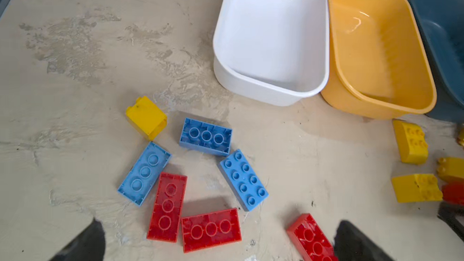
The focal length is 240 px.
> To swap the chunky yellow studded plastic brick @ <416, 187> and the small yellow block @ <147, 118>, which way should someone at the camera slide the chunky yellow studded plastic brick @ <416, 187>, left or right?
left
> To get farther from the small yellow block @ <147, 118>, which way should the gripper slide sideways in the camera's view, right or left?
right
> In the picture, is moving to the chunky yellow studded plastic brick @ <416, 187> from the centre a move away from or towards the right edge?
towards
